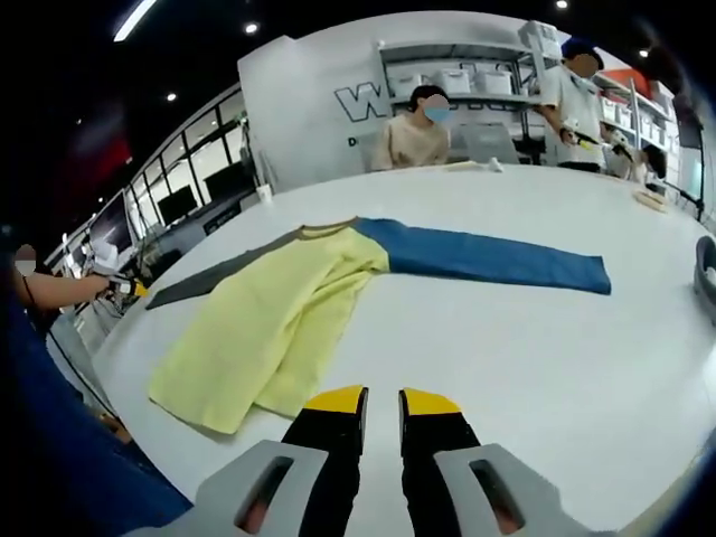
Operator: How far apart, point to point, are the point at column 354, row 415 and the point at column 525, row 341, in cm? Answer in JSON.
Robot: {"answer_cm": 18.5}
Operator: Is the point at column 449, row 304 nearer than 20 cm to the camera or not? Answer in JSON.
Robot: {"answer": false}
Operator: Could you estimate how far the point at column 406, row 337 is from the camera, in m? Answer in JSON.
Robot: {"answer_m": 0.224}
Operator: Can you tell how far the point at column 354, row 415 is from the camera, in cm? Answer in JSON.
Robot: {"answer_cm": 8.3}
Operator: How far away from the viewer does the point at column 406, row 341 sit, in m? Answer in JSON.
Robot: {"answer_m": 0.219}
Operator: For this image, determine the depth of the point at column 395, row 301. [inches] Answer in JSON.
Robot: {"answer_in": 10.6}
